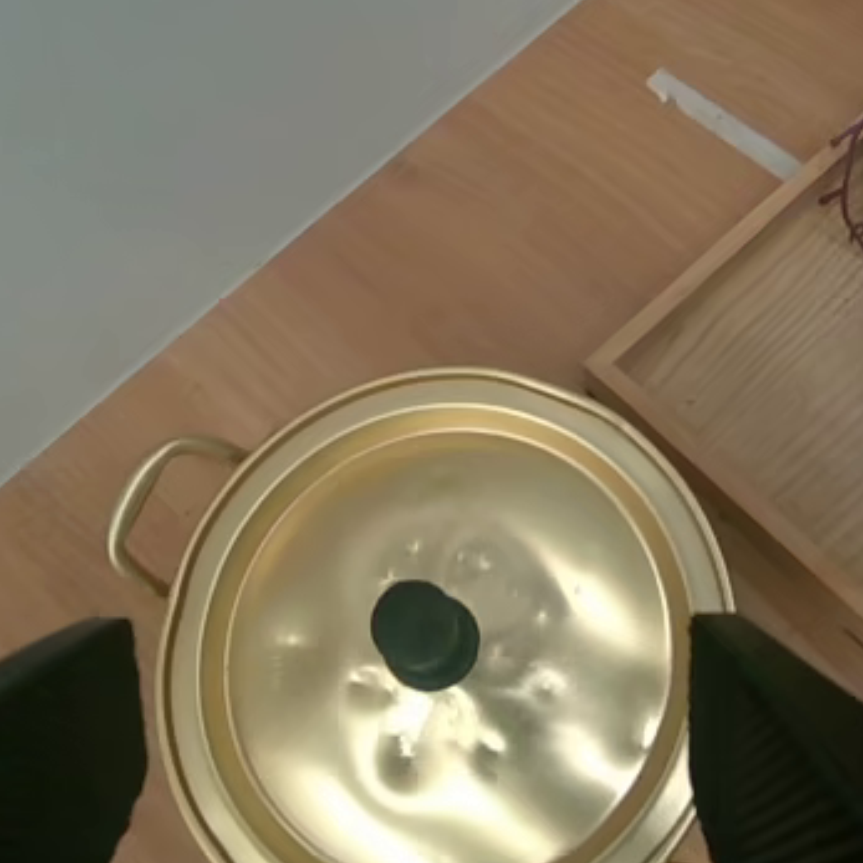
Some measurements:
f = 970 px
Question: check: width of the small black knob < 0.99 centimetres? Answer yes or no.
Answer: No

